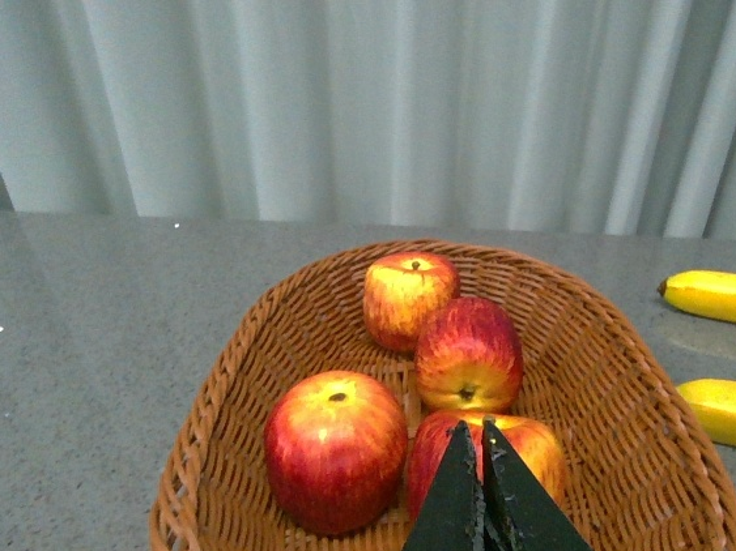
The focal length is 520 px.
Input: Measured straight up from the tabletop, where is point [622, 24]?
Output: It's 22.3 centimeters up.
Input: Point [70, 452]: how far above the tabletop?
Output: Its height is 0.0 centimeters.
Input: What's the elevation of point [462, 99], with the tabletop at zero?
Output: It's 14.3 centimeters up.
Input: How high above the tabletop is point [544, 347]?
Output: It's 2.6 centimeters up.
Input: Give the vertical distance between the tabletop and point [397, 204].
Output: Its height is 2.7 centimeters.
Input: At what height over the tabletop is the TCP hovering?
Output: The drop is 16.1 centimeters.
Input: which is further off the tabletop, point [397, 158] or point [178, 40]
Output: It's point [178, 40].
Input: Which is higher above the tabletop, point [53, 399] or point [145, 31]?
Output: It's point [145, 31].
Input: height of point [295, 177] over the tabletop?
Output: Its height is 5.3 centimeters.
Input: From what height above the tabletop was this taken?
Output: The camera is at 23.1 centimeters.
